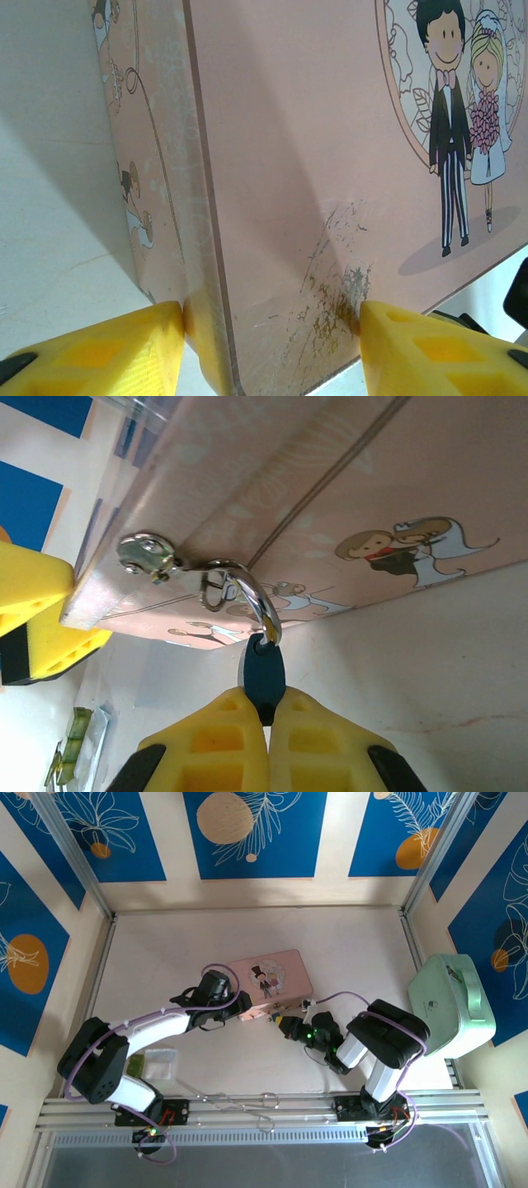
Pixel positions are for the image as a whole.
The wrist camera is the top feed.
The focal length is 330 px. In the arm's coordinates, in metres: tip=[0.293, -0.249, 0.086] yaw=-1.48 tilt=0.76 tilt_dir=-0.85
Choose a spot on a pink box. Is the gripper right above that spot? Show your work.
Pink box: at (330, 165)
Where the gripper would land: (269, 318)
Error right in the picture ~ 0.007 m
Error up in the picture ~ 0.044 m
Picture right, in the arm's axes = (cos(yaw), sin(yaw)) = (cos(-1.48), sin(-1.48)) = (0.091, -0.996)
Picture up, in the arm's axes = (-sin(yaw), cos(yaw)) = (0.996, 0.091)
Move = error right * picture right + error up * picture up = 0.007 * (0.091, -0.996) + 0.044 * (0.996, 0.091) = (0.044, -0.003) m
Goal = tip + move = (0.293, -0.249) + (0.044, -0.003) = (0.337, -0.252) m
Length of the move = sqrt(0.044**2 + (-0.003)**2) = 0.044 m
Lined up (within 0.02 m)? 0.044 >= 0.02, so no
